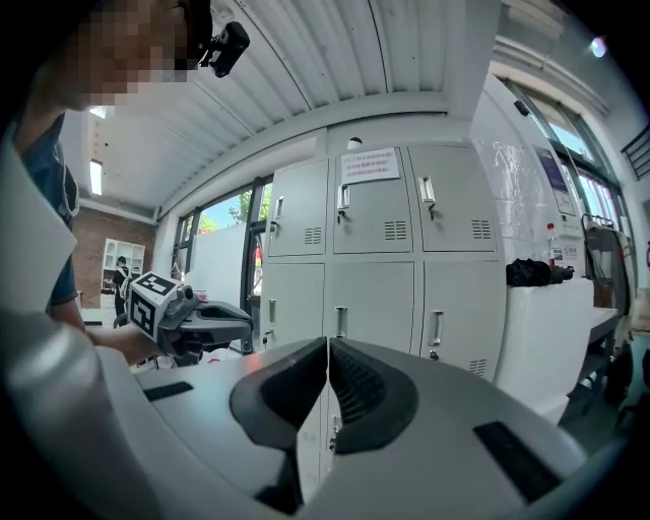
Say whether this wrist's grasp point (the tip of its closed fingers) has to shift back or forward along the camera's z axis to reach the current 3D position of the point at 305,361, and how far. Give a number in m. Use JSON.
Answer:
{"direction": "back", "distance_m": 0.031}

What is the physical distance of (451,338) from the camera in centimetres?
37.5

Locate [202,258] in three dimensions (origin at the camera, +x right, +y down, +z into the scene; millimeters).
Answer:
(-2008, -22, 2100)

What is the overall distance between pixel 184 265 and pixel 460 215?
3.70 metres

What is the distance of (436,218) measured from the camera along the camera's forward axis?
45.0 centimetres

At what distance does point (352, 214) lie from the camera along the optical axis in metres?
0.55

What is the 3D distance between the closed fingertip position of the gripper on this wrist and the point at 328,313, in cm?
44.4

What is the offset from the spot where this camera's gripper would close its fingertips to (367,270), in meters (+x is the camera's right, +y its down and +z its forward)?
(0.145, -0.017, 0.397)

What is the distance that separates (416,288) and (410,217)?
0.24 meters

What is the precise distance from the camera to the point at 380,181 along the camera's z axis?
21.04 inches

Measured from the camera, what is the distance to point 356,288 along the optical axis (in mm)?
506

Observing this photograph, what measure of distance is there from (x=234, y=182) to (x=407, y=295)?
253.0 centimetres

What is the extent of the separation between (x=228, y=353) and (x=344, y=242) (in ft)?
5.79

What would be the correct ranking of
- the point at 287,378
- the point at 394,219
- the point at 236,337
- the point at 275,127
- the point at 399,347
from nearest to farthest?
the point at 287,378, the point at 236,337, the point at 399,347, the point at 394,219, the point at 275,127

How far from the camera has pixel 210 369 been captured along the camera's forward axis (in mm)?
49

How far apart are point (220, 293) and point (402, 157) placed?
7.628 feet

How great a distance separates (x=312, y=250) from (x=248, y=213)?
1.58 m

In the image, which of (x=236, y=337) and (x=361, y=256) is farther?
(x=361, y=256)

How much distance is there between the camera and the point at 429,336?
1.308 feet

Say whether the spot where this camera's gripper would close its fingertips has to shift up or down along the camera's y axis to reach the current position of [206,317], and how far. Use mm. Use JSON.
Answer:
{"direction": "down", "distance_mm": 35}

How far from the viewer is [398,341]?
0.43 m

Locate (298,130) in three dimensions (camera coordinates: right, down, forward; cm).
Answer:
(-30.2, -139.2, 134.7)

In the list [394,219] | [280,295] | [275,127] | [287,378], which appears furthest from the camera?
[275,127]

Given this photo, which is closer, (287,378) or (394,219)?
(287,378)

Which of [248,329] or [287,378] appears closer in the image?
[287,378]

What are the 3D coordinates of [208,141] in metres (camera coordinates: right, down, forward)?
(-1.599, -1.612, 1.468)

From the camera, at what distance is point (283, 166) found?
172.2 centimetres
